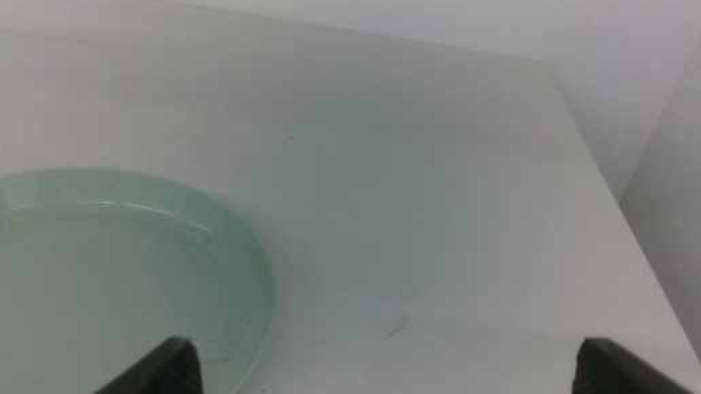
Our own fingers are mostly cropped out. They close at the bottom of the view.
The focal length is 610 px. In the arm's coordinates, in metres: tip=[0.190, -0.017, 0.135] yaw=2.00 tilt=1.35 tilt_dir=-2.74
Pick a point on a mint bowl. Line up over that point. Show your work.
Mint bowl: pixel (61, 283)
Where the gripper would land: below the picture
Gap right in the picture ≈ -0.135 m
Gap up in the picture ≈ 0.144 m
Picture right, in the arm's axes = (cos(yaw), sin(yaw)) = (cos(2.00), sin(2.00)) = (-0.416, 0.909)
Picture up, in the arm's axes = (-sin(yaw), cos(yaw)) = (-0.909, -0.416)
Move = gap right · picture right + gap up · picture up = -0.135 · (-0.416, 0.909) + 0.144 · (-0.909, -0.416) = (-0.075, -0.183) m
Target = tip + move = (0.190, -0.017) + (-0.075, -0.183) = (0.115, -0.200) m
Length of the move = √((-0.075)² + (-0.183)²) = 0.198 m
Lined up before the move (within 0.02 m)? 0.198 ≥ 0.02, so no
